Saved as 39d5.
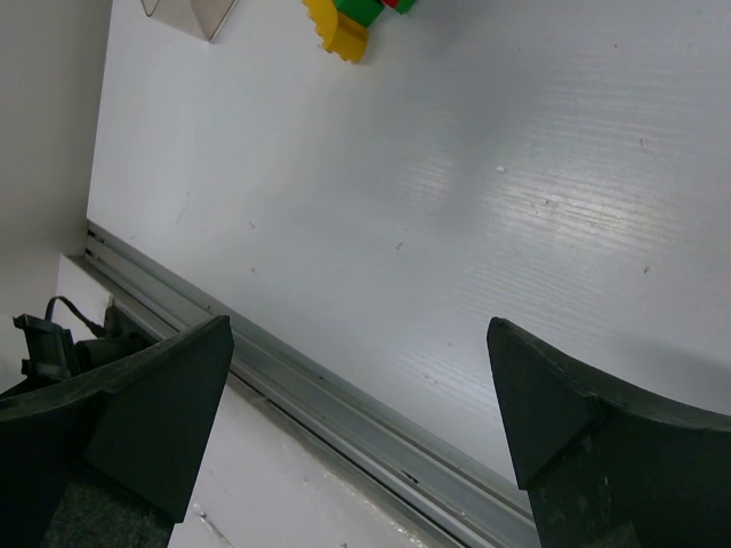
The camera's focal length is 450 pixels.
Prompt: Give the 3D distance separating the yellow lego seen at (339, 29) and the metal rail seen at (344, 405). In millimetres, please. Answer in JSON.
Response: {"answer_mm": 267}

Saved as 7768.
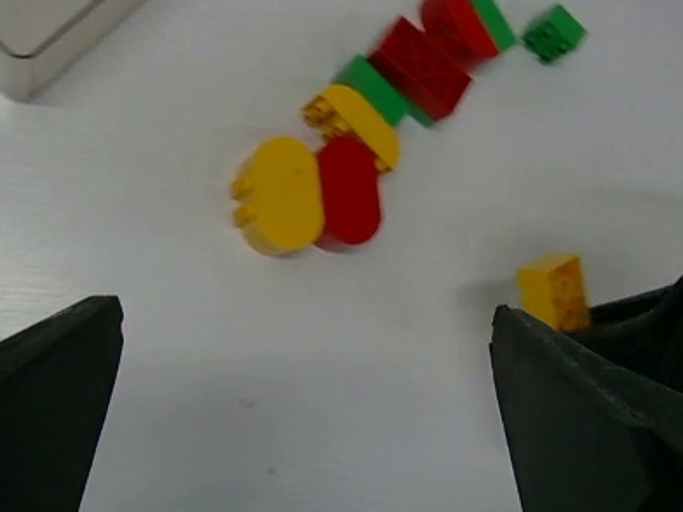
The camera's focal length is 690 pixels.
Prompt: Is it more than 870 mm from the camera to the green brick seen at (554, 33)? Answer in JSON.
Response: {"answer": false}

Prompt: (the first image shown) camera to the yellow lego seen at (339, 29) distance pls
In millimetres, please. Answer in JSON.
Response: {"answer_mm": 301}

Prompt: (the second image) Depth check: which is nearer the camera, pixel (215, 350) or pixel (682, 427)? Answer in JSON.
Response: {"answer": "pixel (682, 427)"}

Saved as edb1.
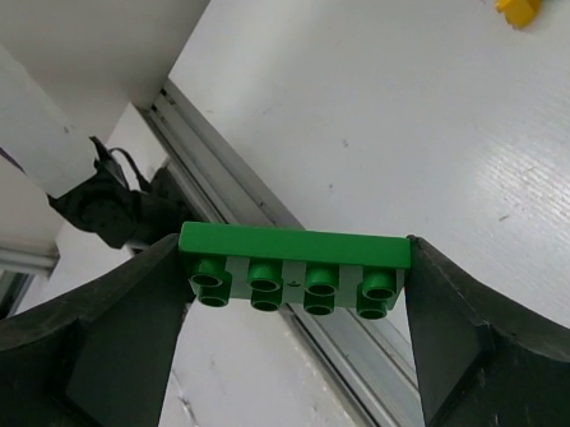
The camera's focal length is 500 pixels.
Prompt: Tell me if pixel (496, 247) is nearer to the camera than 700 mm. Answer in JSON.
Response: {"answer": true}

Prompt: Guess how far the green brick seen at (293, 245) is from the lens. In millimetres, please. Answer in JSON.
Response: {"answer_mm": 136}

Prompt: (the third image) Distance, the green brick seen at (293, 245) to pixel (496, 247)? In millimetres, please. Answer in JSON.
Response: {"answer_mm": 230}

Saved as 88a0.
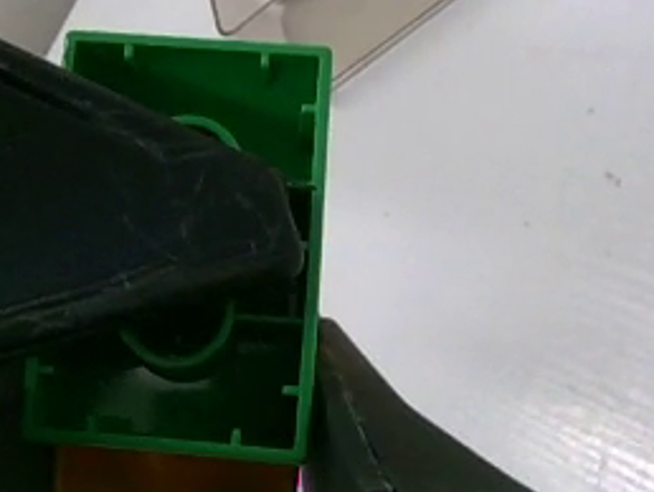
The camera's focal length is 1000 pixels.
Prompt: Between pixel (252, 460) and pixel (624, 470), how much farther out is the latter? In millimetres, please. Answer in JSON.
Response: {"answer_mm": 207}

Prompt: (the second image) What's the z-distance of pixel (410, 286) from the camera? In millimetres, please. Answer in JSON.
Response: {"answer_mm": 436}

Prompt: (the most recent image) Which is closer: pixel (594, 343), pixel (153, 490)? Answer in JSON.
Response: {"answer": "pixel (153, 490)"}

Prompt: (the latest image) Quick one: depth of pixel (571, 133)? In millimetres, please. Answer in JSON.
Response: {"answer_mm": 377}

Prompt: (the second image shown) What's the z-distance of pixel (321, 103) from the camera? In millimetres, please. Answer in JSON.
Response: {"answer_mm": 393}

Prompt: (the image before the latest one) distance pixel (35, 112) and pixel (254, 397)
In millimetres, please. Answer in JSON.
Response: {"answer_mm": 304}

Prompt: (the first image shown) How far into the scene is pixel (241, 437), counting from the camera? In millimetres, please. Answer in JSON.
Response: {"answer_mm": 403}

